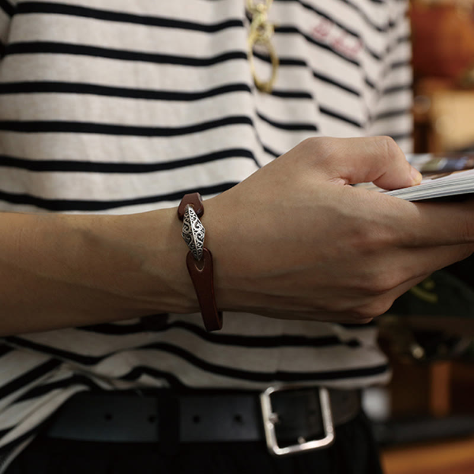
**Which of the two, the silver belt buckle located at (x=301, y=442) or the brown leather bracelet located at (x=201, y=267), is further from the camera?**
The silver belt buckle is farther.

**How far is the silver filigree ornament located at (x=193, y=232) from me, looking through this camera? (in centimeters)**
I'd estimate 37.5cm.

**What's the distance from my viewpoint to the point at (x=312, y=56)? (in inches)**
It's 21.2in away.

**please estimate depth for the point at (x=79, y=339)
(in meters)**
Somewhere near 0.447m.

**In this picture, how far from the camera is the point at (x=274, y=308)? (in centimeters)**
Looks like 40.1cm.

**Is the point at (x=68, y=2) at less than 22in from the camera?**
Yes

